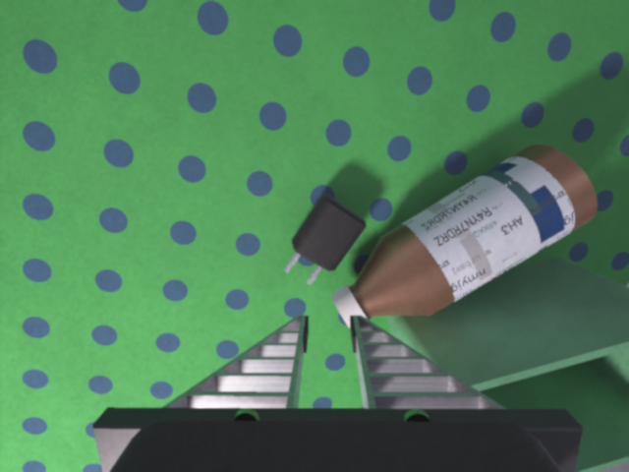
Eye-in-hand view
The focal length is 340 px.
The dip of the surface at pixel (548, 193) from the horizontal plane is 28 degrees.
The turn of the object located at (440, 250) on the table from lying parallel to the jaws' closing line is 29 degrees.
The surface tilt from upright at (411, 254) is 41 degrees.
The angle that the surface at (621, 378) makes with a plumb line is 0 degrees.
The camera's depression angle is 70 degrees.
